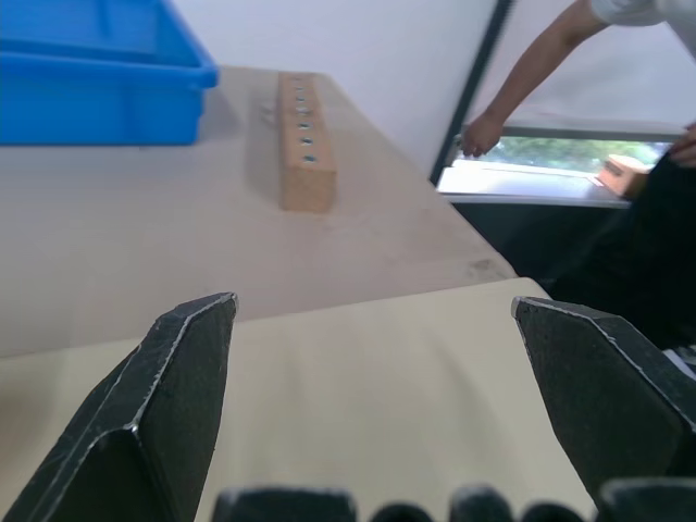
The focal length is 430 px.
Can you tell if the spot at <199, 448> is closer to the camera than the spot at <402, 182>?
Answer:
yes
What distance is the spot at <561, 360> from the camera at, in millimetres? A rough figure will do. Number only.
Answer:
83
Find the depth of the spot at <200, 485>. I need it in millimetres. A rough figure will do. Number only.
Answer:
73
Need depth of the spot at <277, 196> from the camera. I need it in millimetres. A rough figure will do. Number only.
Answer:
315
Work out how far the spot at <172, 370> is from the camera's viewpoint. I need it in millimetres. A rough figure will do. Number only.
Answer:
65
Depth of the spot at <137, 368> from the viewer, in millimetres? A rough figure will do. Number only.
Answer:
64
Work out how far the spot at <561, 360> is from the spot at <277, 196>. I need it in millimetres. A rough figure will do. Number only.
Answer:
258
